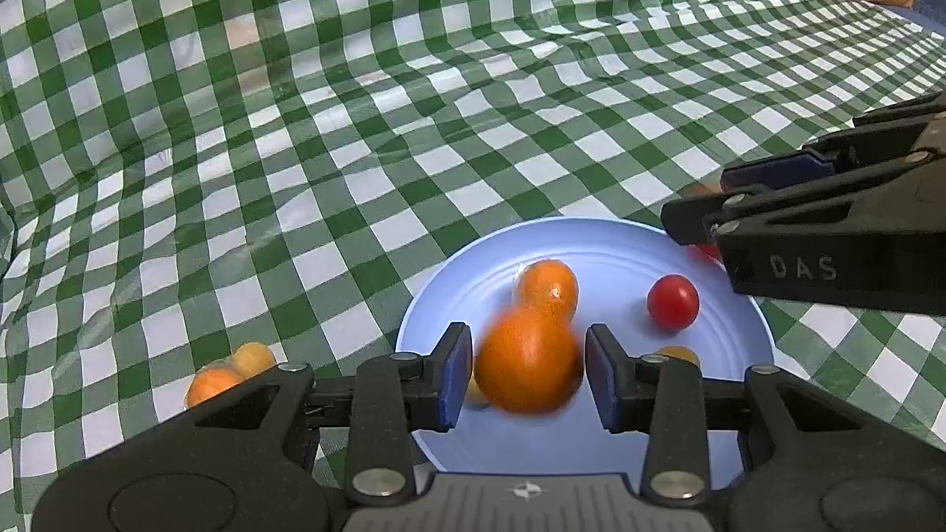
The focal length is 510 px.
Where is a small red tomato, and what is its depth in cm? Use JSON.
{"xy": [671, 300], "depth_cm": 27.7}
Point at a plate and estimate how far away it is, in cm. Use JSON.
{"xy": [614, 257], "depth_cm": 32.3}
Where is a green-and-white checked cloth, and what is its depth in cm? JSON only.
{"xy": [327, 20], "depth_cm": 48.5}
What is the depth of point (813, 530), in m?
0.045
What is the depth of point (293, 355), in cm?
27.6
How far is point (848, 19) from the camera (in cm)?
79.4
